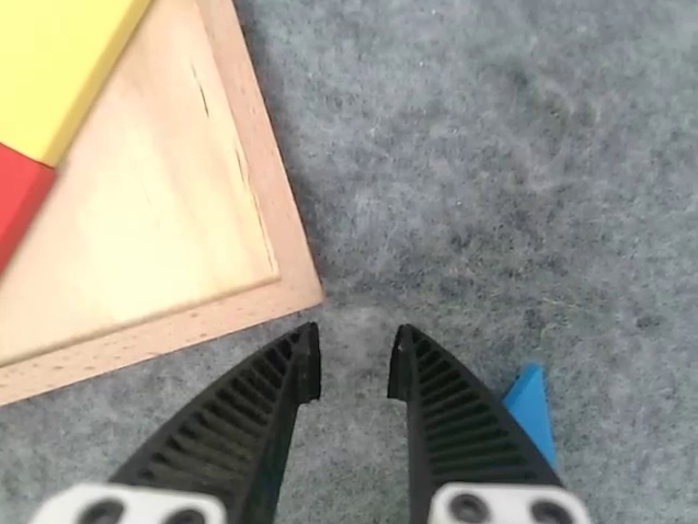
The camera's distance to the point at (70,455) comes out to 14.6 cm.
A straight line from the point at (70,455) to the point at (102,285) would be 5.1 cm long.
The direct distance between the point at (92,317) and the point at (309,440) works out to 7.3 cm.
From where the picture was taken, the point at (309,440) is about 15.2 cm away.
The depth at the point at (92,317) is 14.4 cm.
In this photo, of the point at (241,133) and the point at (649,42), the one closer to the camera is the point at (241,133).
